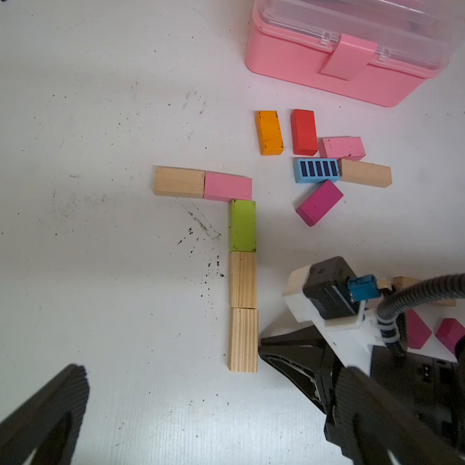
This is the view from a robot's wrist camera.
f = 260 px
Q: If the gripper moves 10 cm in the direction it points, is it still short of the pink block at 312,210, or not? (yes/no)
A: Yes
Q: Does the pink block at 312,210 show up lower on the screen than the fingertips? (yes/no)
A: No.
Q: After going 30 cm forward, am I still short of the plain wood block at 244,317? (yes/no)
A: No
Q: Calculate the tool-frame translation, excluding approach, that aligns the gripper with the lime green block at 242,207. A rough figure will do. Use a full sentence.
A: The in-plane displacement from the gripper axis to the lime green block at 242,207 amounts to 3 cm right and 3 cm down.
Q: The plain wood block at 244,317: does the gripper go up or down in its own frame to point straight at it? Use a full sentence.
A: To aim directly at the plain wood block at 244,317, the end effector must shift, in its own frame, down.
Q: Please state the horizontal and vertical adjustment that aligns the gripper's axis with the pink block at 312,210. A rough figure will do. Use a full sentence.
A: The in-plane displacement from the gripper axis to the pink block at 312,210 amounts to 12 cm right and 4 cm down.
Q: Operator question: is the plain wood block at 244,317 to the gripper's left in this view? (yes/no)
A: No
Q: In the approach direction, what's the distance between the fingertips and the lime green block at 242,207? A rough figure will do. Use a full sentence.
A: Projected onto the approach axis, the distance from the fingertips to the lime green block at 242,207 comes to 23 cm.
